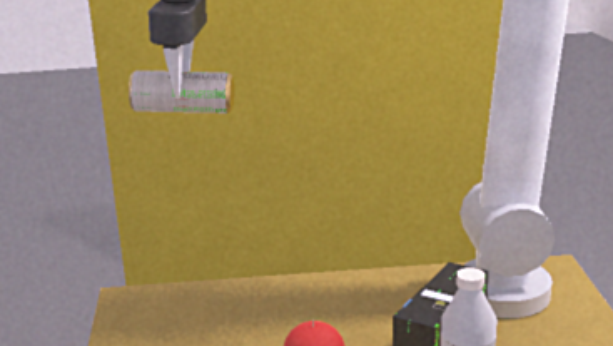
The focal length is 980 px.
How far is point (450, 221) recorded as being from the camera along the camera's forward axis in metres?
1.946

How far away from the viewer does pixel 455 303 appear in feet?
3.717

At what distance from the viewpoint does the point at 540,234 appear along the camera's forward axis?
1.372 m

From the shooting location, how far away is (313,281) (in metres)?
1.533

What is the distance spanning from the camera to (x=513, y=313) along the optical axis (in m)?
1.401

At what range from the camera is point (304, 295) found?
1.494 metres

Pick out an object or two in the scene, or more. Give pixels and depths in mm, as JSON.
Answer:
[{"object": "bottle", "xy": [463, 345], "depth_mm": 1128}, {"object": "can", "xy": [191, 97], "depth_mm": 1281}]

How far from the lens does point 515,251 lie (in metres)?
1.378
